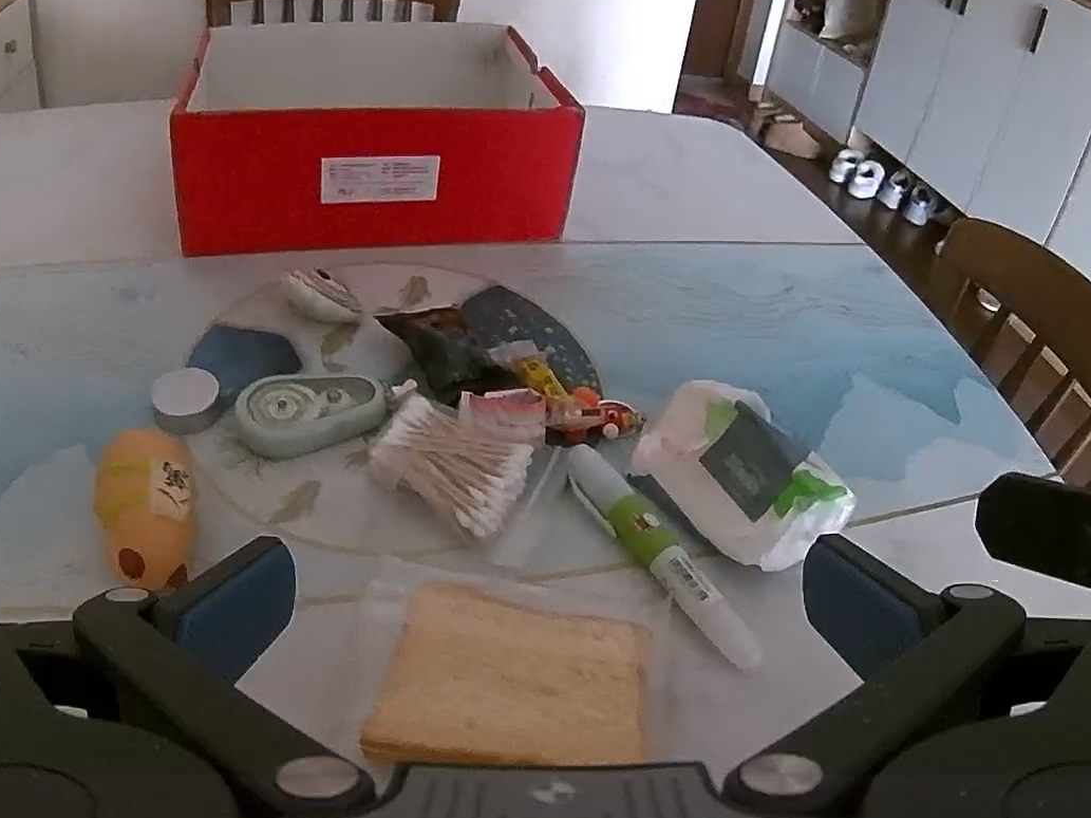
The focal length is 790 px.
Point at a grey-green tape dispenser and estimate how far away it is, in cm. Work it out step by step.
Pixel: (312, 413)
Edges: (233, 416), (387, 416)
Span in pixels = 387 - 233 = 154 px
Actual span: about 8.1 cm
Distance = focal length * actual span / span in pixels = 790 * 8.1 / 154 = 41.6 cm
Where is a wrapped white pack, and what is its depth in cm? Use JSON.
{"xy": [746, 481], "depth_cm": 37.3}
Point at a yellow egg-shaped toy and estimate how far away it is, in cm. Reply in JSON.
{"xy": [146, 502], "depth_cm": 29.5}
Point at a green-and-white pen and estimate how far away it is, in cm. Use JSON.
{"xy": [652, 550], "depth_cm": 35.5}
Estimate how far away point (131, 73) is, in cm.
126.1
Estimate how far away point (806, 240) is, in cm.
66.0
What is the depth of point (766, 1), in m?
3.033
